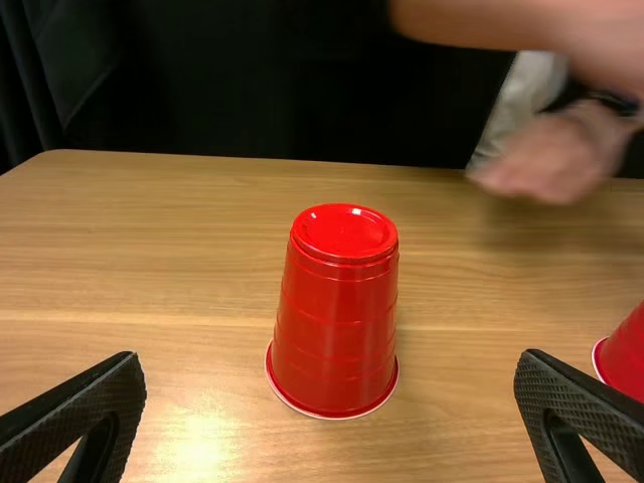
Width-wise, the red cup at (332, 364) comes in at 0.070 meters.
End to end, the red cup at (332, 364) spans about 0.136 meters.
